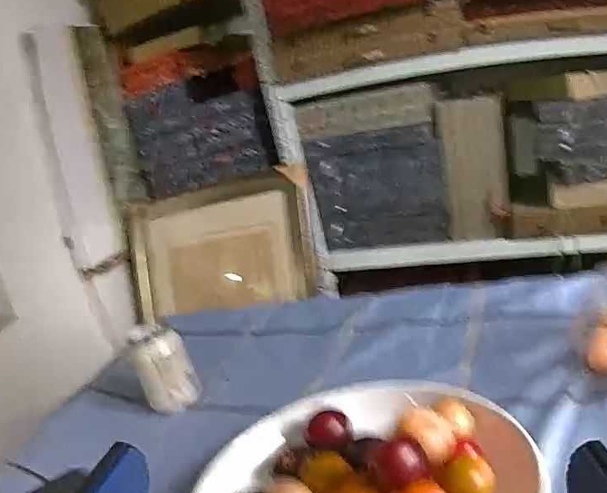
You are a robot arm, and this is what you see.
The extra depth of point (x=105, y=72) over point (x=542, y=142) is 0.47 m.
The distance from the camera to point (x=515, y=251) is 1.31 m.
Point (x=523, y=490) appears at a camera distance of 0.29 m.
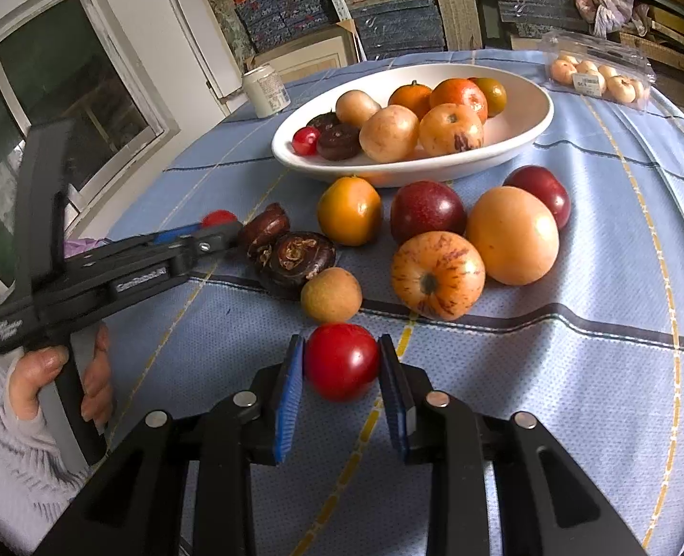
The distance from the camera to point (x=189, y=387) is 0.15 m.
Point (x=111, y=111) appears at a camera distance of 0.95 m.
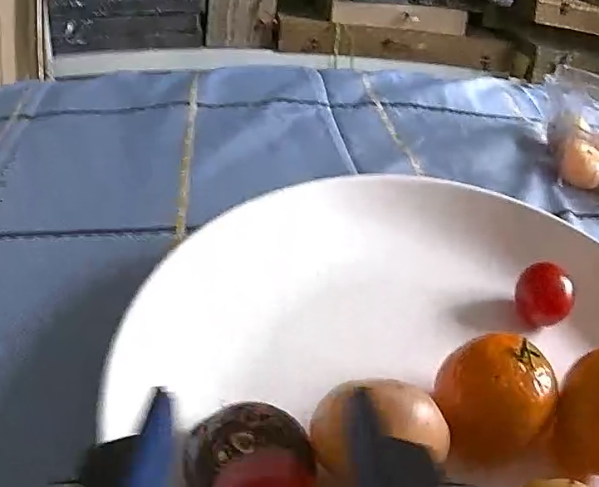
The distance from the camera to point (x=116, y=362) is 0.16 m.
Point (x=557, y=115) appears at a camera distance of 0.37 m.
